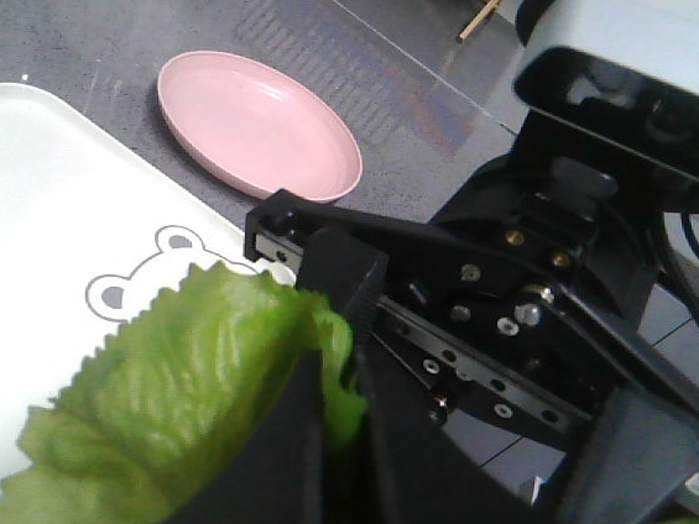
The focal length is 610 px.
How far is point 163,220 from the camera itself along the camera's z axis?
433 millimetres

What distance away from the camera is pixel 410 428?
87mm

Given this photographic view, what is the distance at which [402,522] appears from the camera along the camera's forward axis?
0.065 m

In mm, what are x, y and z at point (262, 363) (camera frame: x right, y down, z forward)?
(-19, 22, 135)

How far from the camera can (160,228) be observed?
42.7 centimetres

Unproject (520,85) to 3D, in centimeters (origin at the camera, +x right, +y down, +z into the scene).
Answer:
(4.4, -4.5, 15.7)

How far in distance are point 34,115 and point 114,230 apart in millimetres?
115

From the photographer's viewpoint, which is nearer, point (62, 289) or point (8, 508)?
point (8, 508)

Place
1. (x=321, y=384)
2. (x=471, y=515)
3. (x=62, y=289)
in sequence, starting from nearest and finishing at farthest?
(x=471, y=515), (x=321, y=384), (x=62, y=289)

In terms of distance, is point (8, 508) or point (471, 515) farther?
point (8, 508)

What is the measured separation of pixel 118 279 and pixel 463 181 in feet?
1.490

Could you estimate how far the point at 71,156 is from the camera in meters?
0.429

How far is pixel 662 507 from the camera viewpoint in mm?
129

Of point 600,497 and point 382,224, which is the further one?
point 382,224

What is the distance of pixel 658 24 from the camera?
12.9 centimetres

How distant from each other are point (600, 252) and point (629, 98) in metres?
0.048

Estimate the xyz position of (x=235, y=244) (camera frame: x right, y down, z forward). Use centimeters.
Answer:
(-8.4, -1.3, 44.9)

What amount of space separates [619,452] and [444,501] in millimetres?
78

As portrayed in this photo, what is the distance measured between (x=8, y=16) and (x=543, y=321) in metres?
0.532

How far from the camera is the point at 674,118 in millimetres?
140

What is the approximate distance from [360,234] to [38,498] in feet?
0.337

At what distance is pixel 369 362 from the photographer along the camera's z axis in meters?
0.107

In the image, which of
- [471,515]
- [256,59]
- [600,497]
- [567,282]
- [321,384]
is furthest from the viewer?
[256,59]
